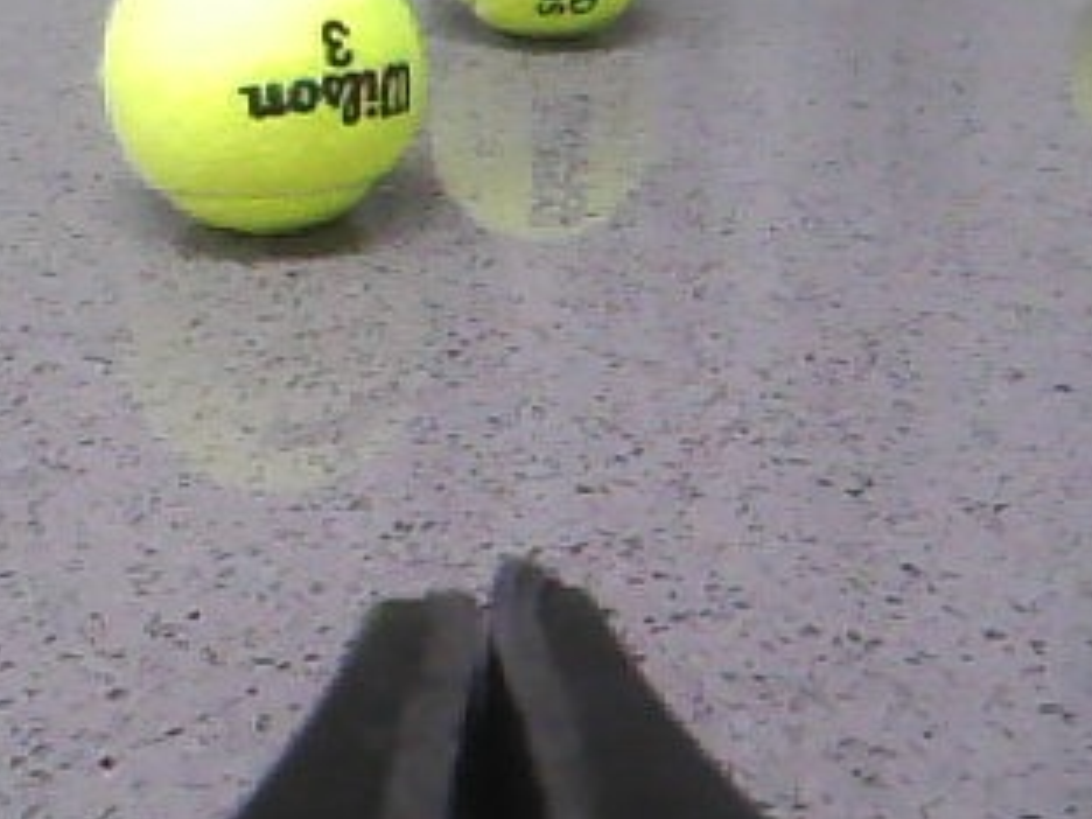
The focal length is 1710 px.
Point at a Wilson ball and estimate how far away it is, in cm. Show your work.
Location: (267, 75)
Edges: (103, 73), (425, 73)
Span in pixels = 425 − 103 = 322 px
True span ≈ 6.7 cm
Depth = focal length × true span / span in pixels = 1710 × 6.7 / 322 = 35.6 cm
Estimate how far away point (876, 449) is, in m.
0.299
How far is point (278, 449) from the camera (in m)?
0.298
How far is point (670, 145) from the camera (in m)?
0.433
